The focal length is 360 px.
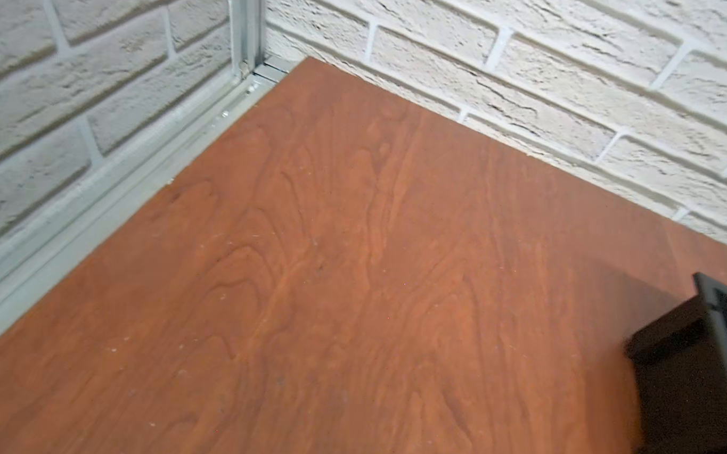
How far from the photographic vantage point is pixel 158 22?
367mm

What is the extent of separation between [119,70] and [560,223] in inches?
18.44

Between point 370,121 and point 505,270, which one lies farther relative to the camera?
point 370,121

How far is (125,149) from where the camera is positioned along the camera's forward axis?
1.224ft

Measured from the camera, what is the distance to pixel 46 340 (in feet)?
0.705

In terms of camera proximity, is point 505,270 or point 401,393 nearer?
point 401,393

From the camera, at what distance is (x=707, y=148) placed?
1.401ft

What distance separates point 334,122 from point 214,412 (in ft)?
1.050

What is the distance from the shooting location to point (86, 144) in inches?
12.99

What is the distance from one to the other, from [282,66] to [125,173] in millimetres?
252

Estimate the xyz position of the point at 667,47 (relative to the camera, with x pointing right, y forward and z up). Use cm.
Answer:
(31.5, 38.6, 17.1)

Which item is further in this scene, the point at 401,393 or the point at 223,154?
the point at 223,154

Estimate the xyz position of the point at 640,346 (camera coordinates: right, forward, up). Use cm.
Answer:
(23.7, 28.8, -9.5)

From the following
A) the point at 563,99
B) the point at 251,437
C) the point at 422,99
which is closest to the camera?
the point at 251,437

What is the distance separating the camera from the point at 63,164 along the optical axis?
31.4cm

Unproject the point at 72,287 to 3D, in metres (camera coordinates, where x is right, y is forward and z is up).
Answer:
(-0.193, 0.240, -0.039)

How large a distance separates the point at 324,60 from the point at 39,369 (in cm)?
44.2

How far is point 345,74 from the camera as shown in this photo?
51.3 cm

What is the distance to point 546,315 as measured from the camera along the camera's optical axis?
316mm

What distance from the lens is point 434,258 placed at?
33.1cm

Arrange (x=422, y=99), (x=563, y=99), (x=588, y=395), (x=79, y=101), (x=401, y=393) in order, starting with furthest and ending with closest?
(x=422, y=99) > (x=563, y=99) > (x=79, y=101) > (x=588, y=395) > (x=401, y=393)

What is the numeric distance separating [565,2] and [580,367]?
1.131 ft

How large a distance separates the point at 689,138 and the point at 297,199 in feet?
1.514
